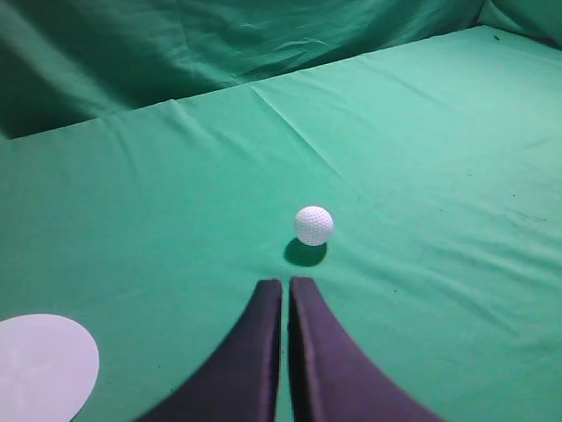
**Question:** Order the spot at (210, 31) and the spot at (525, 308) by distance to the camera: which is closest? Reply in plain English.
**Answer:** Going with the spot at (525, 308).

**Question:** depth from camera for the flat round white plate at (34, 370)
I need it in cm. Reply in plain English.
**Answer:** That's 34.0 centimeters.

**Question:** whether the spot at (249, 355) is farther from the viewer than the ball at (313, 224)
Write 1 for yes and 0 for no.
**Answer:** 0

